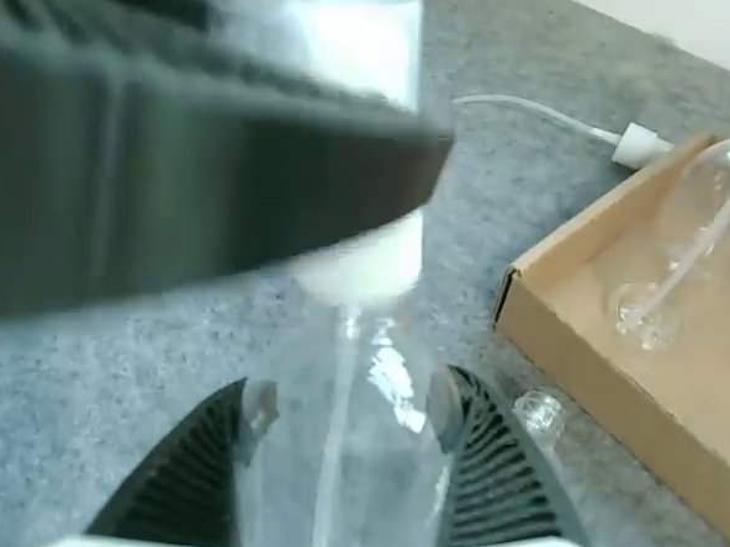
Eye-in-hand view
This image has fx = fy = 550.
Question: What's the depth of point (x=512, y=383) in this frame?
A: 73.6 cm B: 13.5 cm C: 41.8 cm D: 23.7 cm
Answer: D

Question: How far away does point (x=337, y=267) sit from the point where this was shot?
A: 5.1 cm B: 9.8 cm C: 18.9 cm D: 2.6 cm
Answer: B

Question: What's the camera depth reading for point (x=464, y=486)?
A: 14.0 cm B: 21.0 cm C: 9.3 cm D: 6.2 cm
Answer: C

Question: Is point (x=442, y=62) less than 80 cm away from where the picture was taken?
A: Yes B: No
Answer: A

Question: Give me the depth of point (x=576, y=453).
A: 21.9 cm B: 13.1 cm
Answer: A

Question: Tell me the distance from the camera to point (x=702, y=518).
A: 20.4 cm B: 42.3 cm
Answer: A

Question: what is distance of point (x=433, y=44) to the camera
A: 41.1 cm B: 22.2 cm C: 11.9 cm
Answer: A

Question: What distance is there between point (x=464, y=486) and point (x=442, y=62)?
A: 35.8 cm B: 19.1 cm
Answer: A

